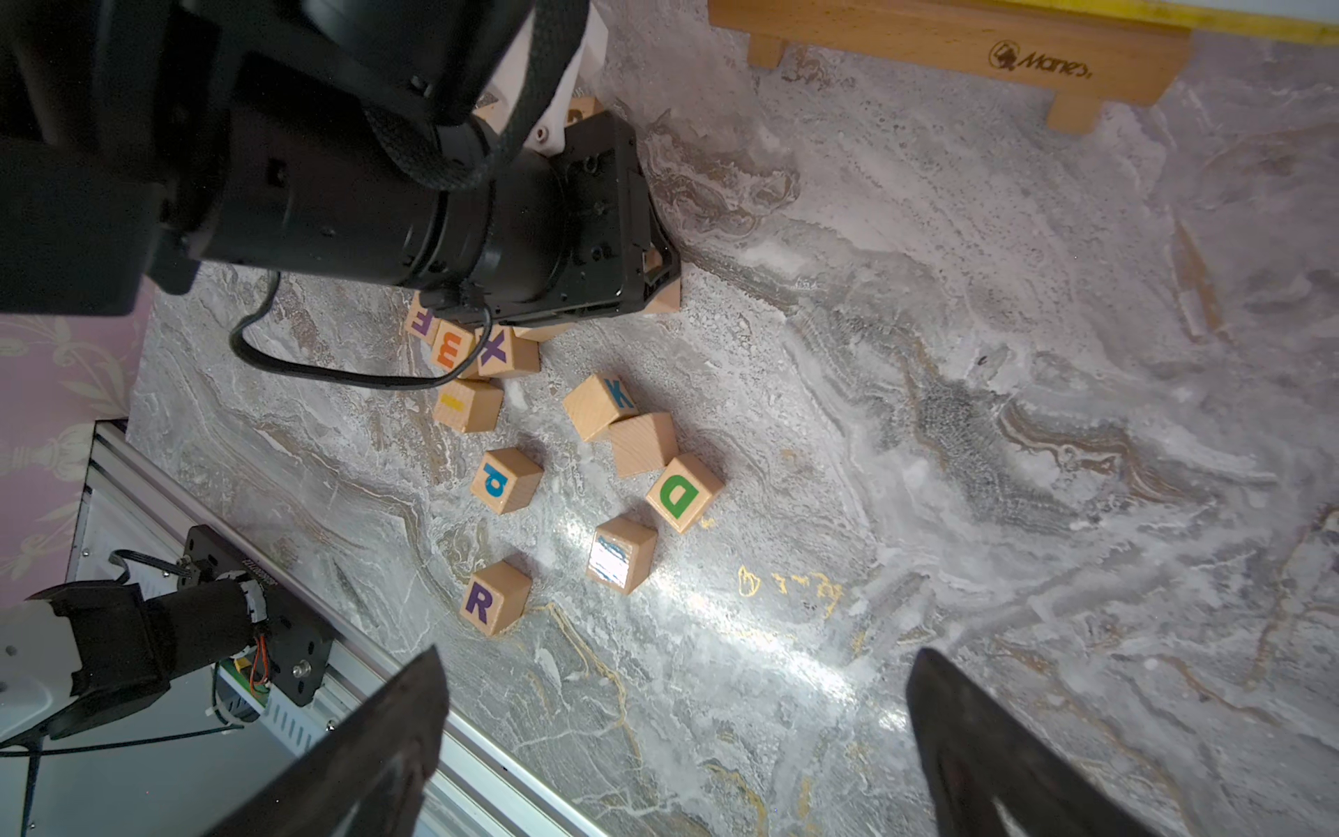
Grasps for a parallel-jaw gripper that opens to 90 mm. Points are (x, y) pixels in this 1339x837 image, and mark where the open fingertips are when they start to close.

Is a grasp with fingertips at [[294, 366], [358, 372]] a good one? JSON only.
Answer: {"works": false, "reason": "slips"}

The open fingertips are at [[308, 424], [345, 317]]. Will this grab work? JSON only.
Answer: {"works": true}

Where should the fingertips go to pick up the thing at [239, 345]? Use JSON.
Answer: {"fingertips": [[316, 400], [333, 338]]}

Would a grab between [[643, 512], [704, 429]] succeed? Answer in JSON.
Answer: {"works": true}

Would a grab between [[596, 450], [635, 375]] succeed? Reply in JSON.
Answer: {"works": true}

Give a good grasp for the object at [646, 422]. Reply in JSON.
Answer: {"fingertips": [[621, 481], [679, 401]]}

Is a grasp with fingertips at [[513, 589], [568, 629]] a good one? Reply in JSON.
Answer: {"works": false, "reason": "finger_hits_object"}

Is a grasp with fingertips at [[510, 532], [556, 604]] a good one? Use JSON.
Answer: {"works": false, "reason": "slips"}

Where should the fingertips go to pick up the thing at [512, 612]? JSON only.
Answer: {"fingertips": [[485, 555], [527, 628]]}

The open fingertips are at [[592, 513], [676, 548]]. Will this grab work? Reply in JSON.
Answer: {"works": true}

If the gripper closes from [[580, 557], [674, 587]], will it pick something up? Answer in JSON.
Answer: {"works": true}

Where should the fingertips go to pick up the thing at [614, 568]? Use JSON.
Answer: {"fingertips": [[582, 518], [682, 567]]}

